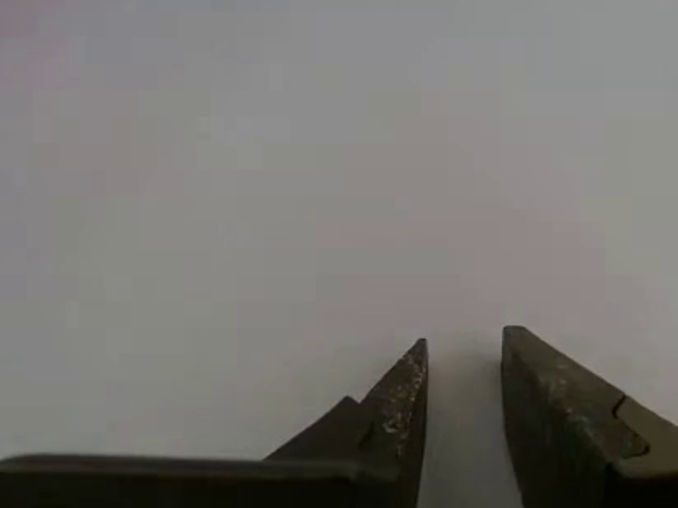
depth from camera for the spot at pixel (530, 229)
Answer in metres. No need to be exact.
It's 0.13 m away.
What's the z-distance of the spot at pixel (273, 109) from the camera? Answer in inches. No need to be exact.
Estimated at 6 in.
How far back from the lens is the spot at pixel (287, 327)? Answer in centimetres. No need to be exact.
Its depth is about 11 cm.
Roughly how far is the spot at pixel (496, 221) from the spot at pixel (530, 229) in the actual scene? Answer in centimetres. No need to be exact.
Somewhere around 1 cm.
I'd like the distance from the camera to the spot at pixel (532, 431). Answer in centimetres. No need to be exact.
7 cm from the camera.
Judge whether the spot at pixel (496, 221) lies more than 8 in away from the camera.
no
